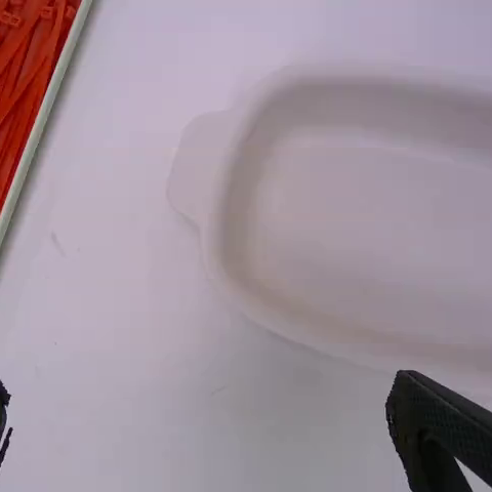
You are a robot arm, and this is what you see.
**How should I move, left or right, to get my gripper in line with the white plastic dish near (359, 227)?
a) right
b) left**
a

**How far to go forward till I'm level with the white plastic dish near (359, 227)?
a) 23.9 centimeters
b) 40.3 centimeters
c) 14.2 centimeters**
c

